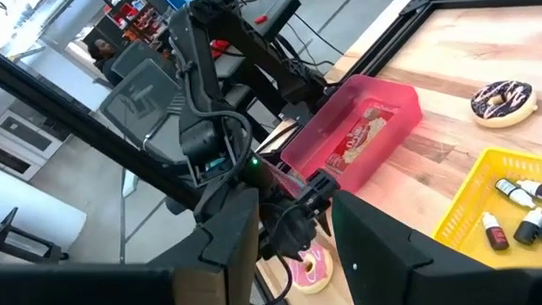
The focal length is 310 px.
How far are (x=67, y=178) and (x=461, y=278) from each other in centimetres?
588.2

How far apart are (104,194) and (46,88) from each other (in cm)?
462.4

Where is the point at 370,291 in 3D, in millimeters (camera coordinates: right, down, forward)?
(24, 34, 77)

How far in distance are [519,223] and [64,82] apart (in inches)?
206.58

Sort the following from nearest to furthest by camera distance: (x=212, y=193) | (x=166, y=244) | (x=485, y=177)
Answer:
(x=212, y=193) → (x=485, y=177) → (x=166, y=244)

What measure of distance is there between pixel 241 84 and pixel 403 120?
65.5cm

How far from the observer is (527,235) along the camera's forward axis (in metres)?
0.372

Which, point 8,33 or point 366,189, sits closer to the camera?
point 366,189

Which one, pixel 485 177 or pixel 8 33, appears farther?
pixel 8 33

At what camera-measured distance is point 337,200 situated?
0.100 m

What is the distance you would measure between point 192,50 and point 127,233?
11.122ft

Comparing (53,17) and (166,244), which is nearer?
(166,244)

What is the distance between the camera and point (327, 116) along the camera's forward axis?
71.7 cm

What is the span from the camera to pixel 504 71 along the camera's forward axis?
1.770 ft

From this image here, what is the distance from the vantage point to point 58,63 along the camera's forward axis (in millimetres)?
4257

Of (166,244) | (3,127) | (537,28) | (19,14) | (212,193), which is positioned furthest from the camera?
(3,127)

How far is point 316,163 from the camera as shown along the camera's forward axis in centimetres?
70.2

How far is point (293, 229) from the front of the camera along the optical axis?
0.397 m

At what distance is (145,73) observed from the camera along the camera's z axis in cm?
184.1

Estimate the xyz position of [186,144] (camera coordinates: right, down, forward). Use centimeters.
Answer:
(-10.6, -1.0, 38.9)

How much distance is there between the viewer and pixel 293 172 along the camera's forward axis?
2.123ft

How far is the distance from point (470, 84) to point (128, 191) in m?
4.148

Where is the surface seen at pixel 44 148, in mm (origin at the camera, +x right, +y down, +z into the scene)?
(-3615, -61, 4903)
